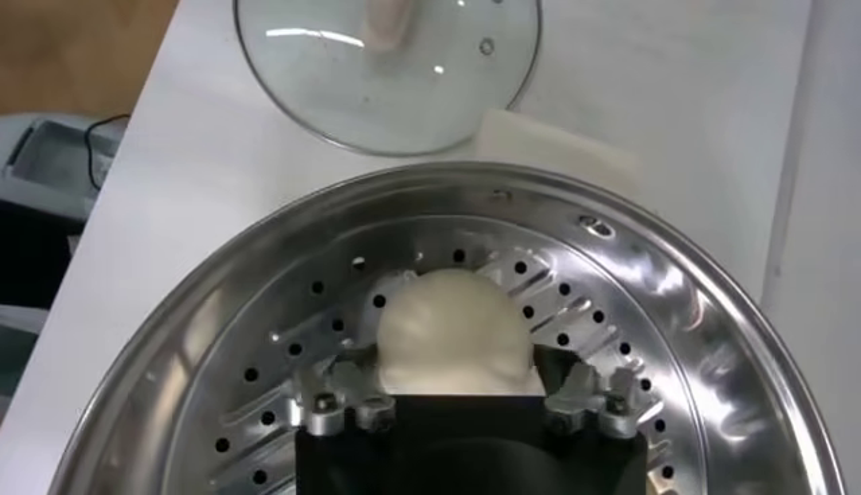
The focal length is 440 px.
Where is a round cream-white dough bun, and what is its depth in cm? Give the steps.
Location: (452, 332)
Edge pixels: (378, 331), (529, 331)
Apparent span = 529 - 378 = 151 px
Real span ~ 8.1 cm
Depth = focal length * real span / apparent span = 440 * 8.1 / 151 = 23.6 cm
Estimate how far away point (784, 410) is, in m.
0.183
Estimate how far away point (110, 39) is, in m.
1.144
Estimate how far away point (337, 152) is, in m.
0.396
